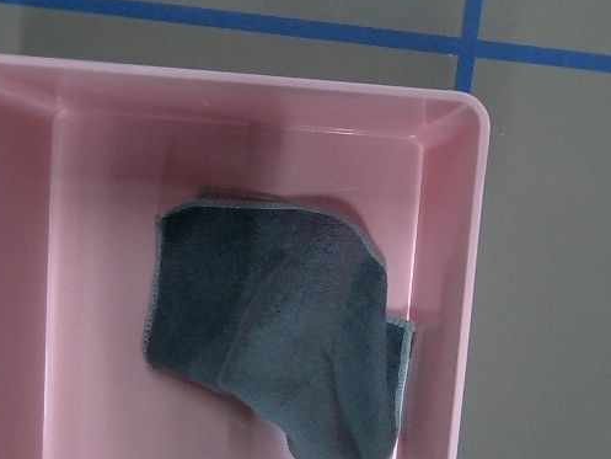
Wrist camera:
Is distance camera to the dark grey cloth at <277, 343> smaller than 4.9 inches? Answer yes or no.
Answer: No.
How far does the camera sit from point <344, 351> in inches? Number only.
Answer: 13.3
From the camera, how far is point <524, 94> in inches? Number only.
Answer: 13.4
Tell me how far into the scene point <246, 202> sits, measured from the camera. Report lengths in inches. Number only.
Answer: 13.6
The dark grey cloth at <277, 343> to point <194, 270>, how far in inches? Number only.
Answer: 3.1
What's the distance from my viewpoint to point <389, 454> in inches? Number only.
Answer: 13.8
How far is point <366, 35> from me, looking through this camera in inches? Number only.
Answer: 13.5
